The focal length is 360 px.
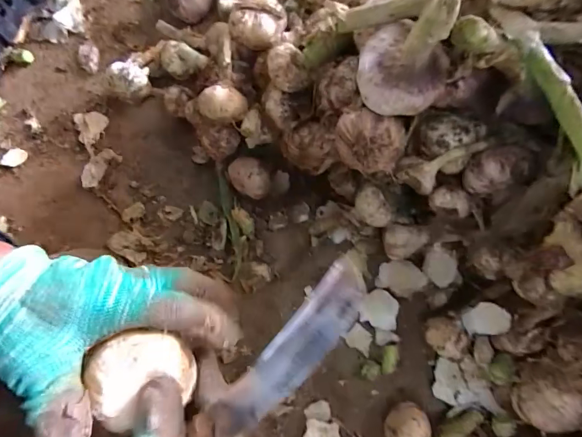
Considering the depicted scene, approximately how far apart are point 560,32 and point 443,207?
143mm

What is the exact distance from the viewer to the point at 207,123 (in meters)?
0.411

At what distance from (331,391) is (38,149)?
0.471 m

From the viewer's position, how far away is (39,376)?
7.00 inches

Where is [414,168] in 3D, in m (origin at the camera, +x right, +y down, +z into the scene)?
(0.106, -0.043, 0.311)

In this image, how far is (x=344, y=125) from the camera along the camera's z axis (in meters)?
0.297

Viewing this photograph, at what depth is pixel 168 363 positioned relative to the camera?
0.201 meters

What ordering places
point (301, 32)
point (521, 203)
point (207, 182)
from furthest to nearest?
point (207, 182), point (301, 32), point (521, 203)

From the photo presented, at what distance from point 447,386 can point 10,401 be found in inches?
18.06

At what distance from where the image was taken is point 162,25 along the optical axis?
19.94 inches

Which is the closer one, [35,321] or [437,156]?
[35,321]

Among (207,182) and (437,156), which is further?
(207,182)

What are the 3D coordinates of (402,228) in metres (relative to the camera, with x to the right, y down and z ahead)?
(0.117, 0.010, 0.380)

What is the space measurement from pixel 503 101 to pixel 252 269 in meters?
0.288

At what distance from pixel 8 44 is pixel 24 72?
1.59 inches

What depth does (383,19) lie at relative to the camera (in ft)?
0.855

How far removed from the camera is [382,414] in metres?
0.364

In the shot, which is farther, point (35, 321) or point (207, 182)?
point (207, 182)

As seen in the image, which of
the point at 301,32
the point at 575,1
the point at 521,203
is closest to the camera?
the point at 575,1

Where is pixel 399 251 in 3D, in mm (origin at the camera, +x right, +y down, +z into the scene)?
(115, 35, 387)

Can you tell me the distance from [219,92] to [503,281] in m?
0.342

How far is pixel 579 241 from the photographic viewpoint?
0.227 meters

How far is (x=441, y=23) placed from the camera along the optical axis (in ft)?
0.653
